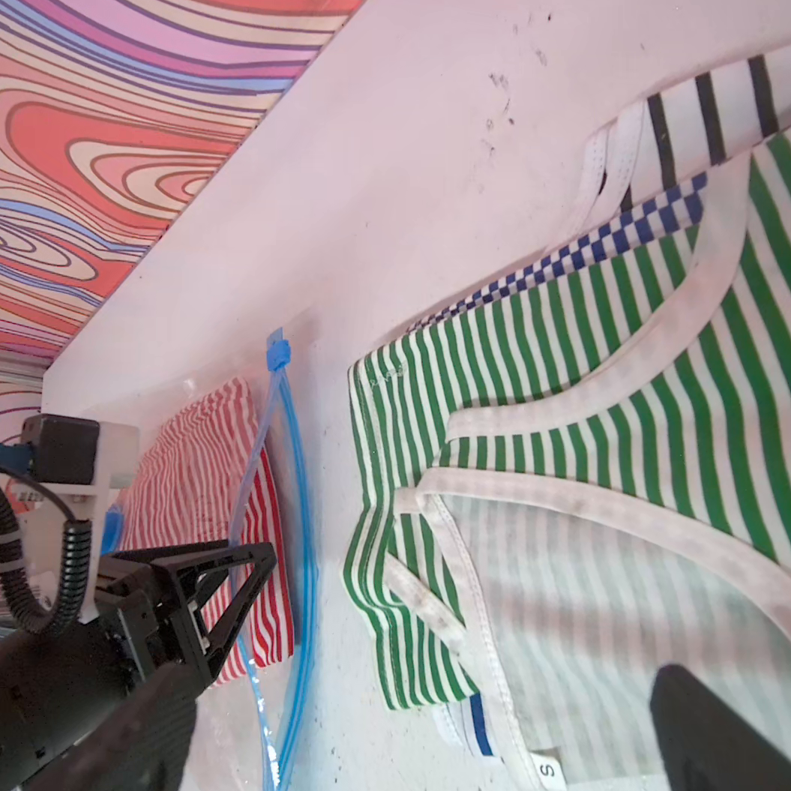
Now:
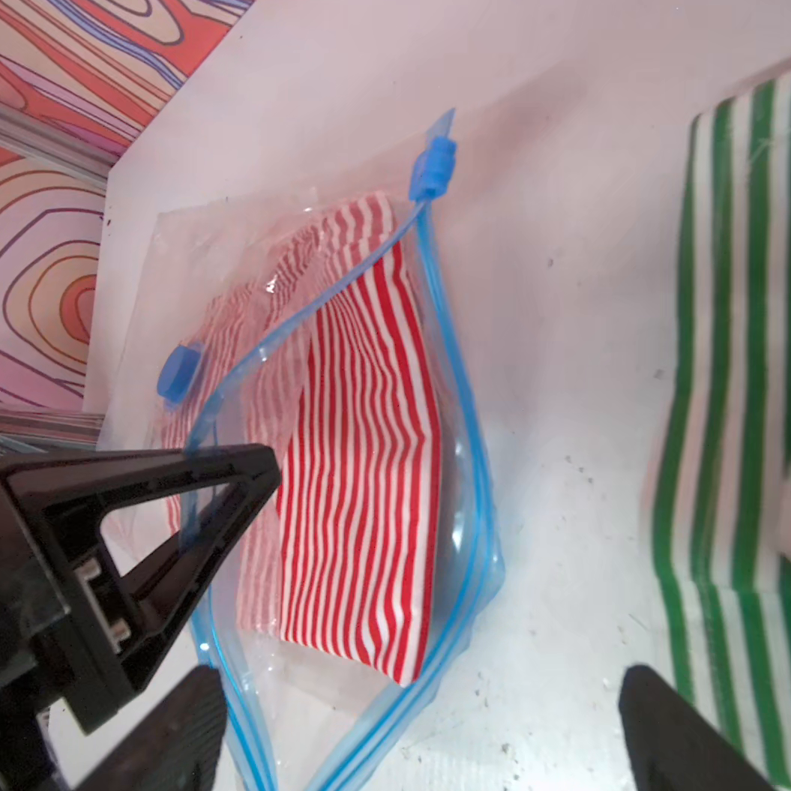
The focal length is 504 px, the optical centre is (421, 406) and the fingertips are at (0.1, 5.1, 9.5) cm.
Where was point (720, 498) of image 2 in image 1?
[370, 560]
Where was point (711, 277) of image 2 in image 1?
[367, 445]
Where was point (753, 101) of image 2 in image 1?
[366, 362]
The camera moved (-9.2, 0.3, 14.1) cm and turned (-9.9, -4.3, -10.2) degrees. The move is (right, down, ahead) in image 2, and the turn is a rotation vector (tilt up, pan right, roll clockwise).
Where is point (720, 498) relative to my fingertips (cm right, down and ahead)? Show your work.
In image 1: (370, 560)
Lens distortion: small
Corrected for the turn = (370, 560) rotated by (9.9, 4.3, 10.2) degrees = (391, 461)
Disparity in x = 391 - 720 = -329 px
Pixels from centre = 391 - 421 = -30 px
Depth = (focal length * move right - pixels from centre * move ahead) / disparity = (504 * (-9.2) - (-30) * 14.1) / (-329) = (-4636.8 - (-423)) / (-329) = -4213.8 / (-329) = 12.8 cm
Right of the camera = (x - centre x) * depth / focal length = (720 - 421) * 12.8 / 504 = 7.6 cm
Down from the camera = (y - centre y) * depth / focal length = (498 - 406) * 12.8 / 504 = 2.3 cm
Offset = (right, down, depth) - fingertips = (7.6, 2.3, 12.8) - (0.1, 5.1, 9.5) = (7.5, -2.8, 3.3) cm
Between the fingers? no
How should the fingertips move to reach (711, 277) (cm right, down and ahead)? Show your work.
In image 1: (367, 445)
Lens distortion: small
Corrected for the turn = (367, 445) rotated by (9.9, 4.3, 10.2) degrees = (407, 351)
Disparity in x = 407 - 711 = -304 px
Pixels from centre = 407 - 421 = -14 px
Depth = (focal length * move right - pixels from centre * move ahead) / disparity = (504 * (-9.2) - (-14) * 14.1) / (-304) = (-4636.8 - (-197.4)) / (-304) = -4439.4 / (-304) = 14.6 cm
Right of the camera ≈ 8.4 cm
Down from the camera ≈ -3.5 cm
Offset = (right, down, depth) - fingertips = (8.4, -3.5, 14.6) - (0.1, 5.1, 9.5) = (8.3, -8.6, 5.1) cm
Between the fingers? no
